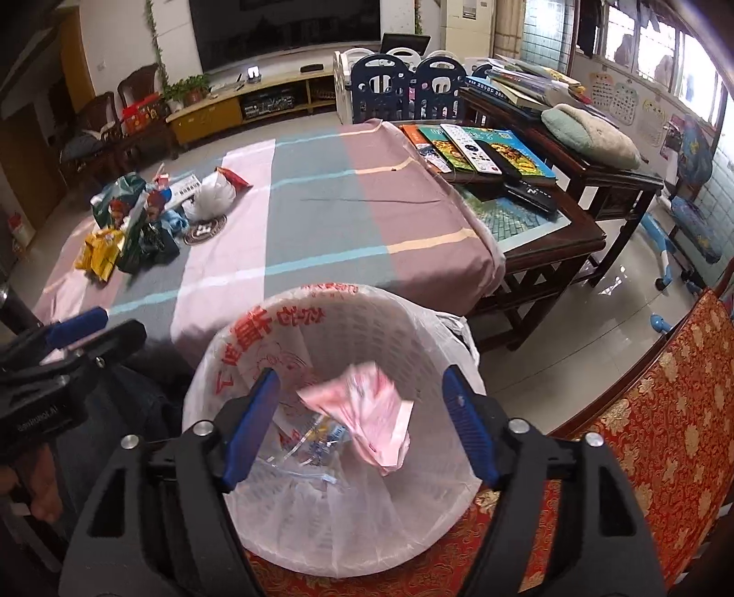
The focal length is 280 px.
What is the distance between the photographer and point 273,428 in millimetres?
335

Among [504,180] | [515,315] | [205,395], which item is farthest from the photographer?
[515,315]

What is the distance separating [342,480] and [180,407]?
0.796ft

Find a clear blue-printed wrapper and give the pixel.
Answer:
(321,434)

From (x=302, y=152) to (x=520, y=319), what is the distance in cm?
70.1

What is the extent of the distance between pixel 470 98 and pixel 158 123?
7.909ft

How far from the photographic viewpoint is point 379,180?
0.450m

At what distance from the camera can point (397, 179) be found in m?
0.450

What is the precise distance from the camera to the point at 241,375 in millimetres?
287

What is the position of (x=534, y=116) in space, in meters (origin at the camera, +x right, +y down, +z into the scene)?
(0.405, -0.430, 0.474)

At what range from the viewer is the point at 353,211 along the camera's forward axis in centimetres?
40.0

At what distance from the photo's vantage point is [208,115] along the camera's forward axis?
68.06 inches

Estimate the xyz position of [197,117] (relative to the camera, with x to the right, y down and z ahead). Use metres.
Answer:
(-1.395, -1.515, 1.702)

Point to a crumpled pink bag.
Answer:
(363,409)

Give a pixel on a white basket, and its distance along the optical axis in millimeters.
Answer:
[330,294], 296 millimeters

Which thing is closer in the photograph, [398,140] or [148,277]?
[148,277]

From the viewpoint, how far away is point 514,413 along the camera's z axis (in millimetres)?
642

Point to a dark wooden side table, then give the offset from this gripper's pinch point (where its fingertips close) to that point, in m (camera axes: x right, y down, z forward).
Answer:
[542, 216], offset (0.303, -0.175, 0.269)

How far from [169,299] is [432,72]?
1751 mm

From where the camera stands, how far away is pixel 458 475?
0.202 meters

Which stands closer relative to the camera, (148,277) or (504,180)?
(148,277)
